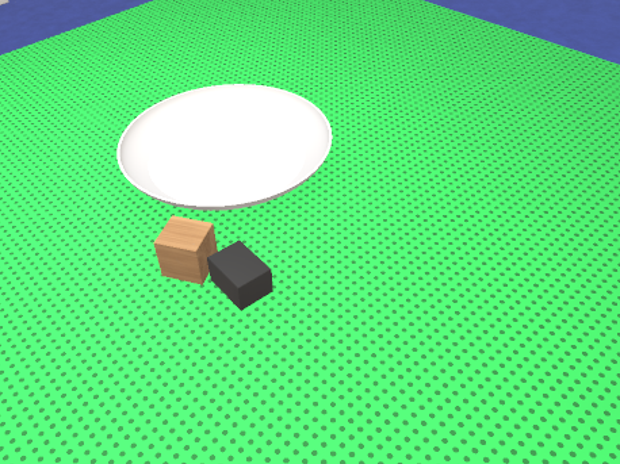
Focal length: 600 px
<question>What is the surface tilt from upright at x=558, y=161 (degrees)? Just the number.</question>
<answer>90</answer>
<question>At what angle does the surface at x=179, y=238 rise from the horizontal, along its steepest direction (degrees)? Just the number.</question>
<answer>0</answer>
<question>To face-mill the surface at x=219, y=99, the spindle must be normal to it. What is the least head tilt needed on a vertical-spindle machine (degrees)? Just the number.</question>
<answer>42</answer>
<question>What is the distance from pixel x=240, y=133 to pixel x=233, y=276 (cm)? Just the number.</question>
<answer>27</answer>
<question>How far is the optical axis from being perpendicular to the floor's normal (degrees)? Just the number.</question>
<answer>42</answer>
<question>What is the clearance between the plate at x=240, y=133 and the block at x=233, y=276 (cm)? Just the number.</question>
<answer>5</answer>
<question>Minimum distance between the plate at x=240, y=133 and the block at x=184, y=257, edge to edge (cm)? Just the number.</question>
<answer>3</answer>
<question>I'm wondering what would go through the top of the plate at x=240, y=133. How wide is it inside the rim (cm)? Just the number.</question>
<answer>24</answer>
